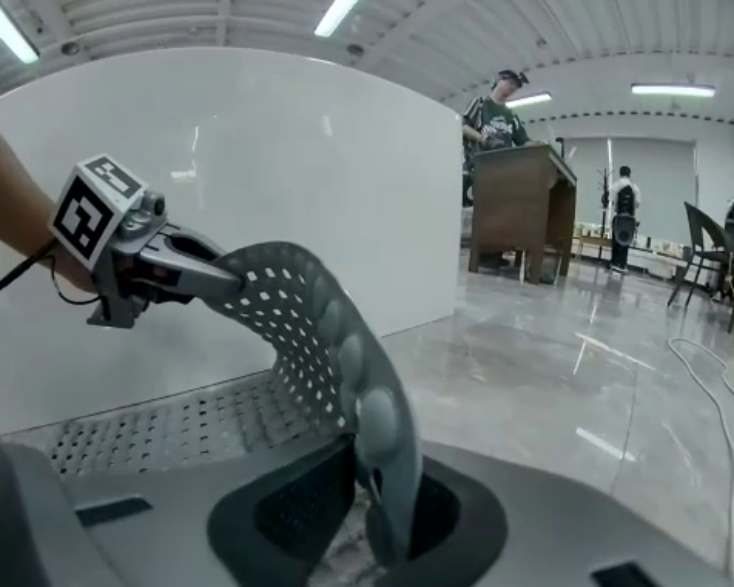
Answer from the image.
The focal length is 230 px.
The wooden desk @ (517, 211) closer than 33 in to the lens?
No.

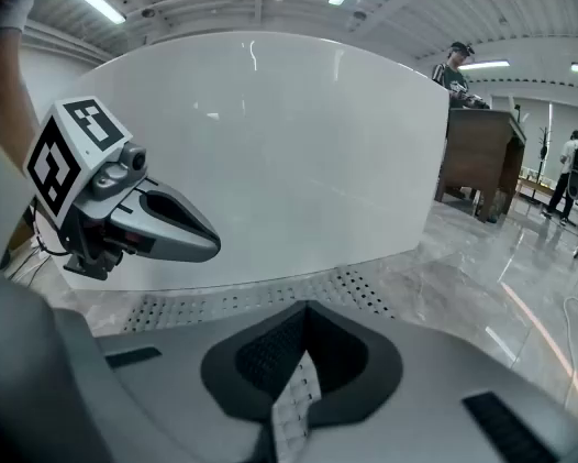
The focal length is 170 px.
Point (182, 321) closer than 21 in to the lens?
Yes.

